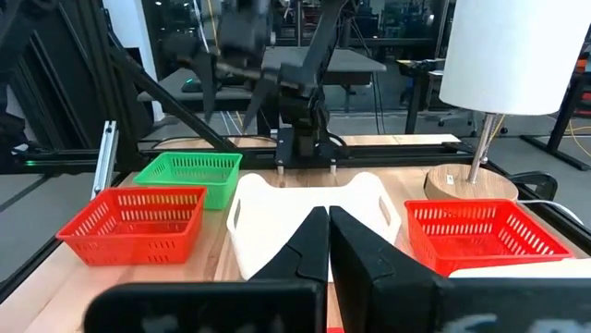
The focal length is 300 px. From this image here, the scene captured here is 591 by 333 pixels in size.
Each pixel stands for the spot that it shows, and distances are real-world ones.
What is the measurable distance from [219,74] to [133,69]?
0.802ft

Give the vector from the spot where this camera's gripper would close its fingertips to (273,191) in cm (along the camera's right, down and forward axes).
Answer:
(-5.0, 1.6, 32.4)

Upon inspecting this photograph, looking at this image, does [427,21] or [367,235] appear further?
[427,21]

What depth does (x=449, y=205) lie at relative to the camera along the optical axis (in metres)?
0.419

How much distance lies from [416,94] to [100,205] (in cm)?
258.7

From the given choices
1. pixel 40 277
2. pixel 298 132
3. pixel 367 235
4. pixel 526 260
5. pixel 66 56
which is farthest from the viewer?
pixel 66 56

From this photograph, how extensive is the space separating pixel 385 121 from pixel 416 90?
0.818 meters

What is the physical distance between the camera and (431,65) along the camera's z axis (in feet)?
7.950

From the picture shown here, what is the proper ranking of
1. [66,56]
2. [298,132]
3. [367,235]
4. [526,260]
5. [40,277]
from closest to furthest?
1. [367,235]
2. [526,260]
3. [40,277]
4. [298,132]
5. [66,56]

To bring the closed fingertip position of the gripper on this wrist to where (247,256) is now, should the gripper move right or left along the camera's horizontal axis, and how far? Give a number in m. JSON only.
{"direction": "left", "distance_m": 0.069}

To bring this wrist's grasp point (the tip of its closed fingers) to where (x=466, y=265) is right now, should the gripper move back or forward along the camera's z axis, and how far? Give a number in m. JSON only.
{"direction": "forward", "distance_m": 0.193}

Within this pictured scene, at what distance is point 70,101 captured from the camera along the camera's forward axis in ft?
7.448

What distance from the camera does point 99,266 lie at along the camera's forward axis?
377 millimetres

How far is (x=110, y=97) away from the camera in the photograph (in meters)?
0.539

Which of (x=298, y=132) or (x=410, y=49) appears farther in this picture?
(x=410, y=49)

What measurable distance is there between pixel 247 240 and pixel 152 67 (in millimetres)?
3502

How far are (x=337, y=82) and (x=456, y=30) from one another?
1.848 ft

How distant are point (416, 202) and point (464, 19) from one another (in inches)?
10.10

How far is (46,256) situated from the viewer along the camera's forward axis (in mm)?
392

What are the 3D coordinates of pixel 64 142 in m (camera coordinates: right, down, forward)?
(-1.846, -0.187, 2.307)

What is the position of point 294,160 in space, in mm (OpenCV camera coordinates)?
(-15, -13, 610)

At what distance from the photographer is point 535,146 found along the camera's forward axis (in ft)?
9.726

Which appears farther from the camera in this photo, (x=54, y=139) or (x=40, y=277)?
(x=54, y=139)

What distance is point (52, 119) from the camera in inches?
86.69

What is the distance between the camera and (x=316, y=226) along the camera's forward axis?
0.281 ft

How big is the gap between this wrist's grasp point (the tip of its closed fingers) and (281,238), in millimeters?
217

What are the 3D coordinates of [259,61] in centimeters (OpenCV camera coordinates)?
(-5.5, -13.7, 39.0)
